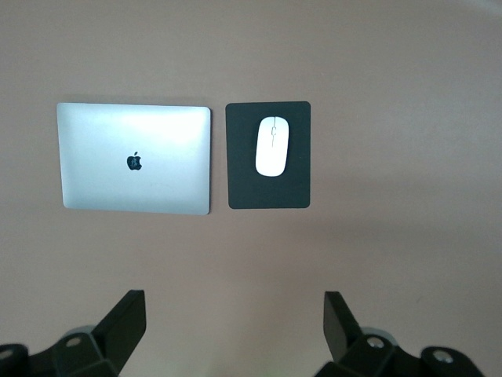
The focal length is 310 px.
> How wide must the gripper open to fit around the mat, in millimeters? Answer in JSON.
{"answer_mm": 163}
> Kindly provide the distance between the closed silver laptop at pixel column 133, row 157 and the mat at pixel column 244, row 188. [millimeters] Answer in JSON.
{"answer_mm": 228}
